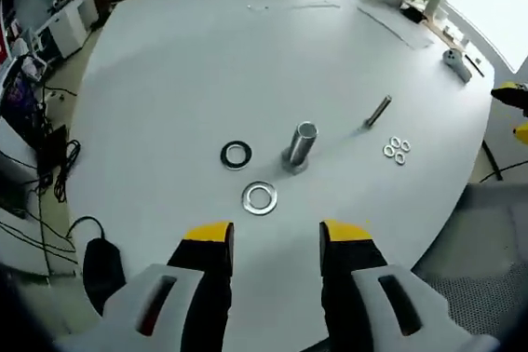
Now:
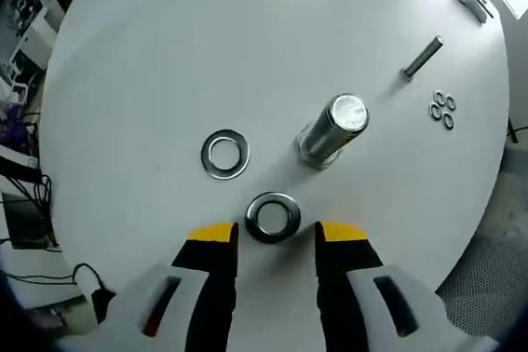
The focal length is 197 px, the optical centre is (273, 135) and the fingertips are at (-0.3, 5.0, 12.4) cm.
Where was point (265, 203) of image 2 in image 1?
[256, 188]
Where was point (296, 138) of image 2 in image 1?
[282, 151]
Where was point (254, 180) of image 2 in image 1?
[252, 172]
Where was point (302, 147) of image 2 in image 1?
[285, 156]
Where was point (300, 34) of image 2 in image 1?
[296, 87]
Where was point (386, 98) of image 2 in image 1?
[349, 138]
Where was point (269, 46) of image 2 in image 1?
[275, 91]
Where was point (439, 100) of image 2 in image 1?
[394, 143]
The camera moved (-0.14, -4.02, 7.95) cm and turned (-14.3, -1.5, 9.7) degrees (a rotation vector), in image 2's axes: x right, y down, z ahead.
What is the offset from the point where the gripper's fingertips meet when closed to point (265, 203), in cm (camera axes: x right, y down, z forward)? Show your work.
In image 1: (256, 188)
Lens distortion: small
Corrected for the turn = (256, 188) rotated by (14.3, 1.5, -9.7) degrees = (266, 139)
Parallax in y = 139 − 203 = -64 px
Pixels from centre = 139 − 135 = 4 px
Depth = (focal length × move down − pixels from centre × move ahead) / parallax = (197 × (-4.02) − 4 × 7.95) / (-64) = (-791.94 − 31.8) / (-64) = -823.74 / (-64) = 12.9 cm
Right of the camera ≈ -0.5 cm
Down from the camera ≈ 4.7 cm
From the fingertips = (right, down, depth) − fingertips = (-0.5, 4.7, 12.9) − (-0.3, 5.0, 12.4) = (-0.2, -0.3, 0.5) cm
Would the fingertips close on that exact spot? yes
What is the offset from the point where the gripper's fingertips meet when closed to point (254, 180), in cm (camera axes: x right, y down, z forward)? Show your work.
In image 1: (252, 172)
Lens distortion: small
Corrected for the turn = (252, 172) rotated by (14.3, 1.5, -9.7) degrees = (260, 125)
Parallax in y = 125 − 180 = -55 px
Pixels from centre = 125 − 135 = -10 px
Depth = (focal length × move down − pixels from centre × move ahead) / parallax = (197 × (-4.02) − (-10) × 7.95) / (-55) = (-791.94 − (-79.5)) / (-55) = -712.44 / (-55) = 13.0 cm
Right of the camera = (x − centre x) × depth / focal length = (254 − 273) × 13.0 / 197 = -1.3 cm
Down from the camera = (y − centre y) × depth / focal length = (180 − 135) × 13.0 / 197 = 3.0 cm
From the fingertips = (right, down, depth) − fingertips = (-1.3, 3.0, 13.0) − (-0.3, 5.0, 12.4) = (-1.0, -2.0, 0.6) cm
Would the fingertips close on that exact spot? no
